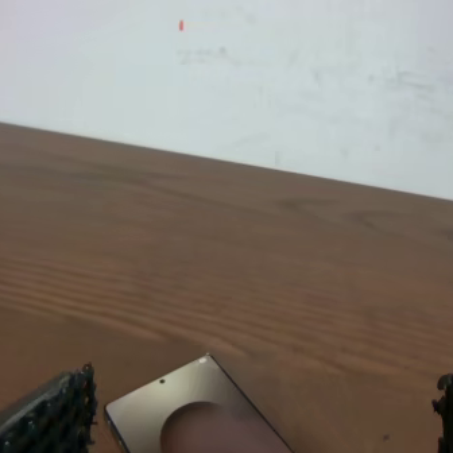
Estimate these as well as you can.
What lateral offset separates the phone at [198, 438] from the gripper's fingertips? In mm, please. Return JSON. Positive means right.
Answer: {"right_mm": -46}
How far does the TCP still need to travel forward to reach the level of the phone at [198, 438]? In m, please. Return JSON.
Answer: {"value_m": 0.109}
